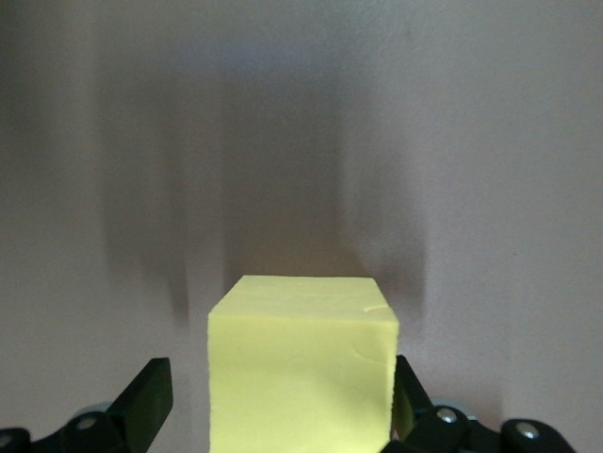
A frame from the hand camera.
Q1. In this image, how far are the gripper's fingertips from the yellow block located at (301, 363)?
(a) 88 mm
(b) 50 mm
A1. b

